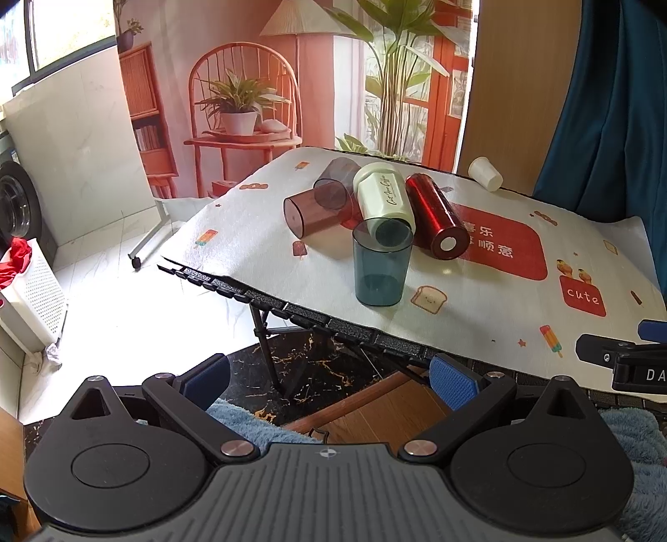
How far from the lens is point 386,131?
854 millimetres

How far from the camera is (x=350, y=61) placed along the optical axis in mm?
720

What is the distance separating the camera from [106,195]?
1.340 metres

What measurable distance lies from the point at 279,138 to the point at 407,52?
49.6 centimetres

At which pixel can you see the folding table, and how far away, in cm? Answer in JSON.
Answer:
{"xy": [317, 321], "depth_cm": 37.4}

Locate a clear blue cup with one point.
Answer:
(380, 267)

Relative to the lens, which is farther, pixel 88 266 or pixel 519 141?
pixel 88 266

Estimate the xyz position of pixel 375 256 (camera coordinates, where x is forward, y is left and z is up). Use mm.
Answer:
(328, -49, 27)

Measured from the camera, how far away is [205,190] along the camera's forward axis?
114.4cm

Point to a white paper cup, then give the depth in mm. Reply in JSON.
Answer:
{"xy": [486, 174], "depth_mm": 613}

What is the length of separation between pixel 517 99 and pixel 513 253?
450mm

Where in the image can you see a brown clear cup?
(315, 211)

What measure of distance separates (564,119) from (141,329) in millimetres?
1377

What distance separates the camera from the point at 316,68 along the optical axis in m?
0.755

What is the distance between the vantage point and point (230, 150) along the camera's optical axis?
3.294ft

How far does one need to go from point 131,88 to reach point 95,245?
0.872 meters

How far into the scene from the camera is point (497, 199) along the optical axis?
60.6cm

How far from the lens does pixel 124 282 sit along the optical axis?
1118 millimetres

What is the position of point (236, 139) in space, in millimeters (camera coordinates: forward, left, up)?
(966, 323, 494)

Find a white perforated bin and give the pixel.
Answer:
(33, 300)

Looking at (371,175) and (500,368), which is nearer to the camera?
(500,368)

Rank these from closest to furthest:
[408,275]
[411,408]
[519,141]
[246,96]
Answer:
1. [408,275]
2. [519,141]
3. [411,408]
4. [246,96]

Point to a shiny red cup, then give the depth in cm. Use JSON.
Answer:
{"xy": [436, 215], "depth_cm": 44.5}
